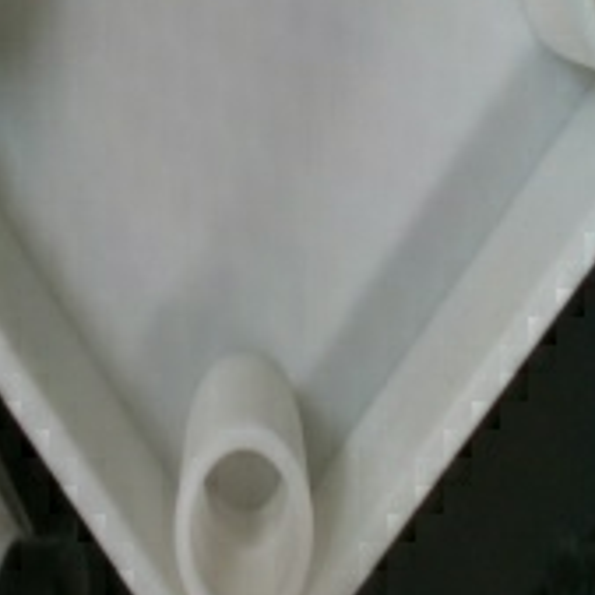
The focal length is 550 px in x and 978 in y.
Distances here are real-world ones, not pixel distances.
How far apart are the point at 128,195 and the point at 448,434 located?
0.086 meters

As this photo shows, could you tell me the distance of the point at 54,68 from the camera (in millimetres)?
133

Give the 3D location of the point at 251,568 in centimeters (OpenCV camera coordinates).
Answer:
(-1.2, 4.0, 14.7)

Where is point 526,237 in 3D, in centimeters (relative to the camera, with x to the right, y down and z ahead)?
(5.7, -0.8, 14.0)

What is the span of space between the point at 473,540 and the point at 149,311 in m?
0.101

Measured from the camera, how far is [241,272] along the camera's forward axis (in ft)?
0.480

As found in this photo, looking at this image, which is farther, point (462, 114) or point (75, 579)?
point (462, 114)

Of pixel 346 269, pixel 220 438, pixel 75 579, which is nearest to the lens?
pixel 75 579

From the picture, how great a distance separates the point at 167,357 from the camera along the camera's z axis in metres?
0.149

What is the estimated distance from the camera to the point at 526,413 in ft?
0.529

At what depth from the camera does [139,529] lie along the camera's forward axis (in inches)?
5.34

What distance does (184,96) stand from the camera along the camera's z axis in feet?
0.448

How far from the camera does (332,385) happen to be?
6.10 inches

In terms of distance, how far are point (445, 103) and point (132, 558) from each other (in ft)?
0.328

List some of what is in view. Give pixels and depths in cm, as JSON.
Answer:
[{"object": "round socket", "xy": [244, 494], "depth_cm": 15.9}]

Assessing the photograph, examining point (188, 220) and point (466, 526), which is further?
point (466, 526)

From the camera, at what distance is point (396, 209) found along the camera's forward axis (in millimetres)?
147

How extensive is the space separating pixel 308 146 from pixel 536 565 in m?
0.100
